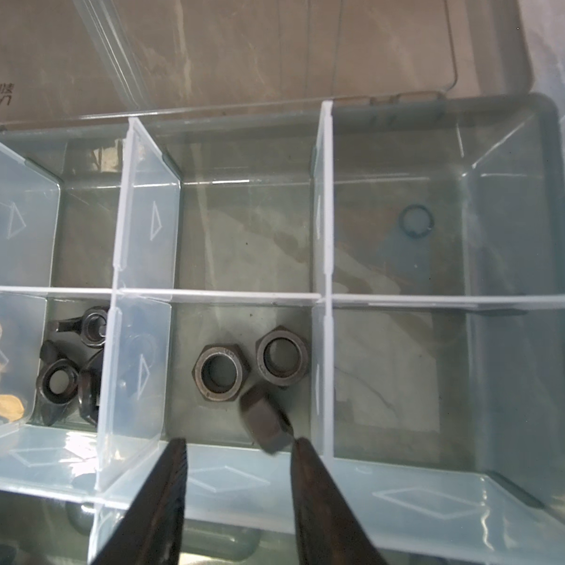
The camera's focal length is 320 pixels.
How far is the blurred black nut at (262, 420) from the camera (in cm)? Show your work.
Real span ~ 1.7 cm
Edges: (246, 431), (281, 409)
Apparent span = sqrt((281 - 246)**2 + (431 - 409)**2) = 41 px
Depth = focal length * real span / apparent span = 320 * 1.7 / 41 = 13.3 cm
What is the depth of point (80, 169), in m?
0.172
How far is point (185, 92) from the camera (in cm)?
18.4
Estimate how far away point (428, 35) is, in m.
0.165
